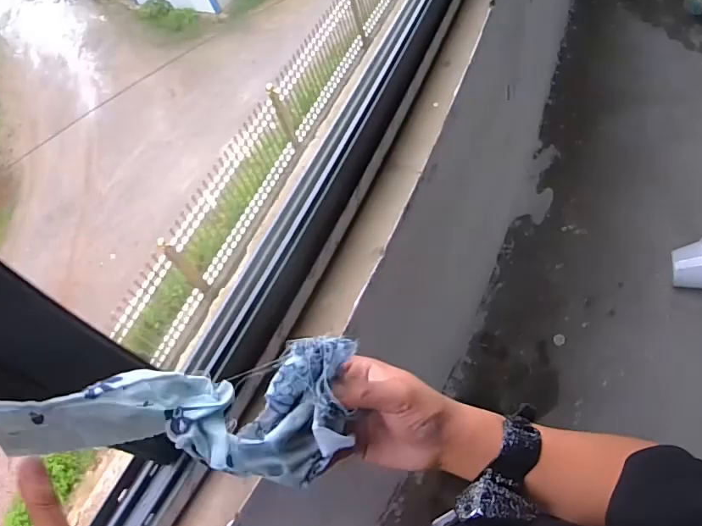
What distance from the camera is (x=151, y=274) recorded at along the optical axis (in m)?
5.495

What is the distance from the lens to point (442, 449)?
1.238 ft

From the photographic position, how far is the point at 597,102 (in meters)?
1.862

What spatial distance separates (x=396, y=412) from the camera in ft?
1.162

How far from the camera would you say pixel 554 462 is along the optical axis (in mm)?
373

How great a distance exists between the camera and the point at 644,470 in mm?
349

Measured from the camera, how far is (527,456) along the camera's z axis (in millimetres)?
373

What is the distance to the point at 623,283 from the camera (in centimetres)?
157.7
